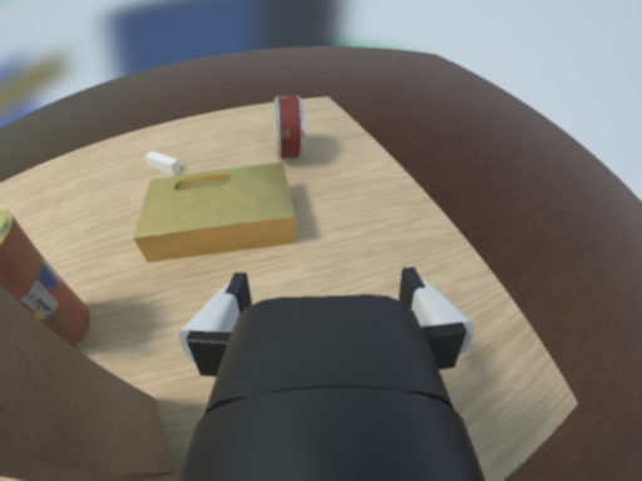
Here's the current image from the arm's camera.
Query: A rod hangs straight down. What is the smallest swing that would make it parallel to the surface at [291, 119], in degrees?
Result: 39
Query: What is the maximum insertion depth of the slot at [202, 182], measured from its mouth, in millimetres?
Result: 5
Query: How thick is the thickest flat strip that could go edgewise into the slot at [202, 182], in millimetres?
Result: 21
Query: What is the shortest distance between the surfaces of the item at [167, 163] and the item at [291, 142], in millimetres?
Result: 136
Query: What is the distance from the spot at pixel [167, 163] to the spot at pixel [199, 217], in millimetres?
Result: 152
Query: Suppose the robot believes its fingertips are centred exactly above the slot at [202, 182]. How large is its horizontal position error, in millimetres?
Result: 208
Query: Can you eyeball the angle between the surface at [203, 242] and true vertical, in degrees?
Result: 0
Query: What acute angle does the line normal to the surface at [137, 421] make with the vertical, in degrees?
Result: 90
